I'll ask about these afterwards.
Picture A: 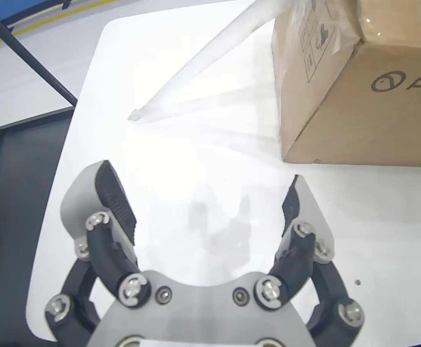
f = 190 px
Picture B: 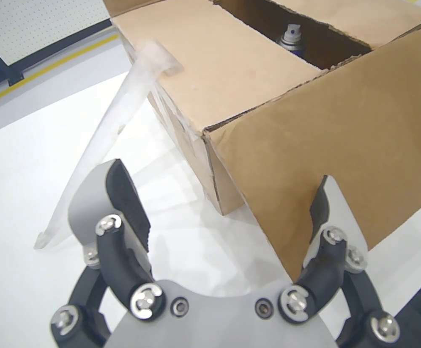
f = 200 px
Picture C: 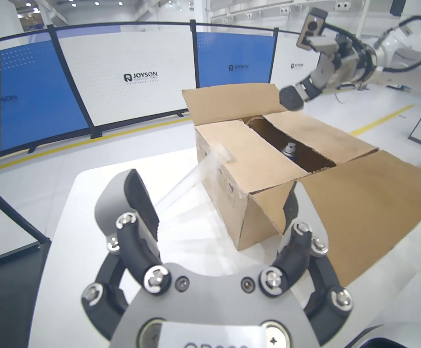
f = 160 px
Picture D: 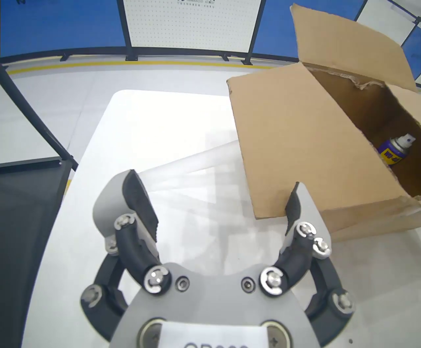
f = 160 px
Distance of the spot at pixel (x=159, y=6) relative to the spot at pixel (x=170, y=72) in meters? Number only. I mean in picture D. 0.622
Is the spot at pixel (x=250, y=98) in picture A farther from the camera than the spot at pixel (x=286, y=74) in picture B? yes
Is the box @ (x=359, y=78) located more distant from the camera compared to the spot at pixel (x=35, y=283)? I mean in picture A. no
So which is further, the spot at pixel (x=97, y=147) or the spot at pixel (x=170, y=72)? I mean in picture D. spot at pixel (x=170, y=72)
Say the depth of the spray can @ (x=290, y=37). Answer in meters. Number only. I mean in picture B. 0.264
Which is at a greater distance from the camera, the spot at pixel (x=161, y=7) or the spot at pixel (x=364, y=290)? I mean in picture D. spot at pixel (x=161, y=7)
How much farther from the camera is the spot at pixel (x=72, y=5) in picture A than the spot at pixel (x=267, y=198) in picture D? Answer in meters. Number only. 1.504
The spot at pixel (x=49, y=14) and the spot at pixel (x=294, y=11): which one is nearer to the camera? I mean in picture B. spot at pixel (x=294, y=11)
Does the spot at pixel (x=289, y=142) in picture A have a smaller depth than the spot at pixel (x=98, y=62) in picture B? yes
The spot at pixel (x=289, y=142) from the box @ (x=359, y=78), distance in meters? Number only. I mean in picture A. 0.105
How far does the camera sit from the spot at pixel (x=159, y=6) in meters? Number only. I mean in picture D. 1.485
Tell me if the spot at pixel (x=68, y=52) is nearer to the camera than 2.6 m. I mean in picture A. yes
